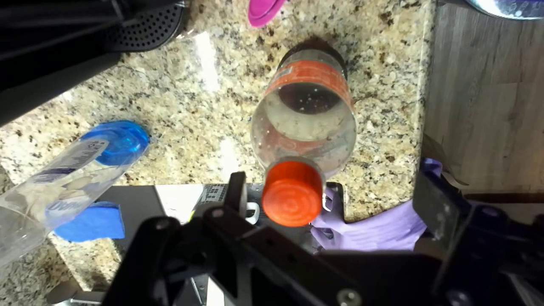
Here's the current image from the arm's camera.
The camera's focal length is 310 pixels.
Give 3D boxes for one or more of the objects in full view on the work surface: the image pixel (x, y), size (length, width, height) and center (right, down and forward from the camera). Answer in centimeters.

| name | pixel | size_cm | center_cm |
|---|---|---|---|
| plastic bottle with orange cap | [304, 125] | [6.5, 4.8, 22.3] | [2.8, -4.1, 23.7] |

